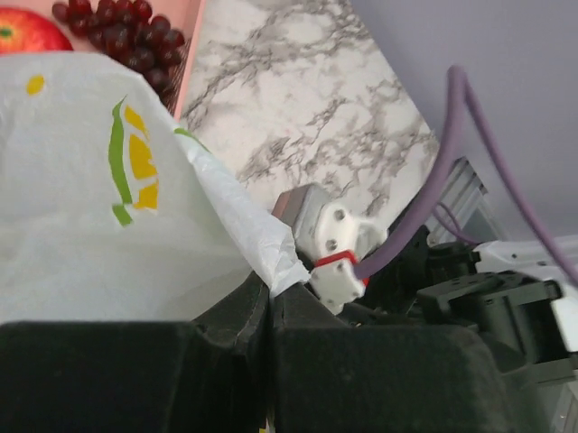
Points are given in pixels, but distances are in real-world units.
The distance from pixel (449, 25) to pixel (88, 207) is 0.63 metres.
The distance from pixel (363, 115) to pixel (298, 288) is 0.54 metres.
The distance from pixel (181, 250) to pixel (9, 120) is 0.10 metres.
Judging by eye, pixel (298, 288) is 0.11 metres from the camera.
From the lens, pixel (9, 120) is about 0.16 metres away.
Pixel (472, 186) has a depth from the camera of 0.71 metres.
